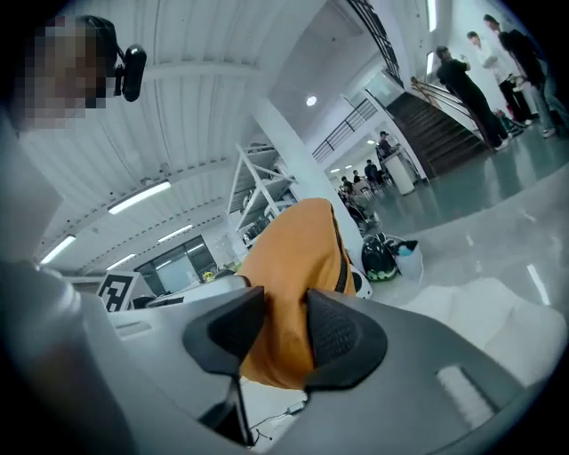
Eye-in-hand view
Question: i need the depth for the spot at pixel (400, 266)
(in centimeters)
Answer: It's 89.1 centimeters away.

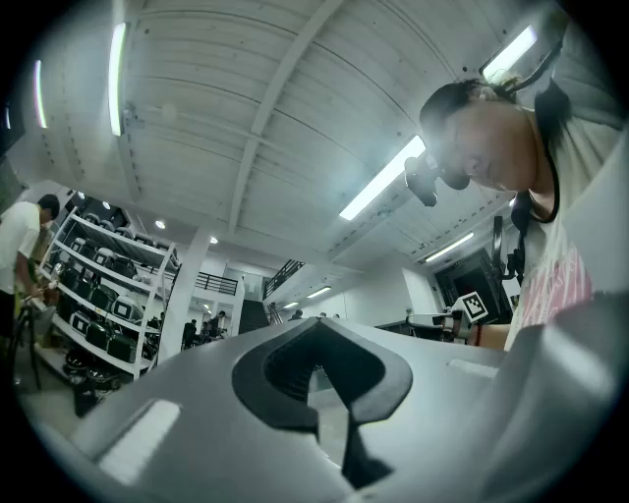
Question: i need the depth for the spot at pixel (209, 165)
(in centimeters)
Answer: It's 147.3 centimeters away.

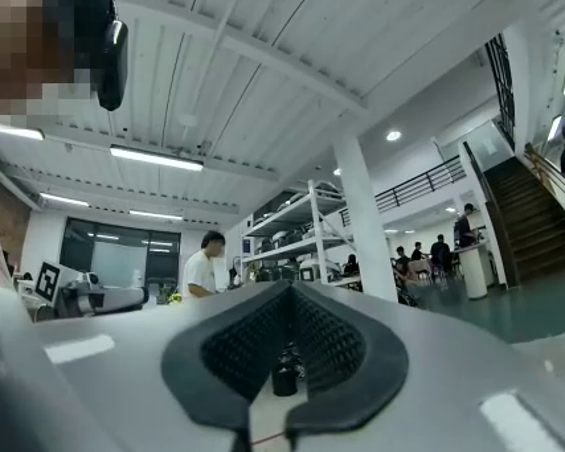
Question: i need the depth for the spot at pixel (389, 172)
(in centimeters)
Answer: It's 722.7 centimeters away.

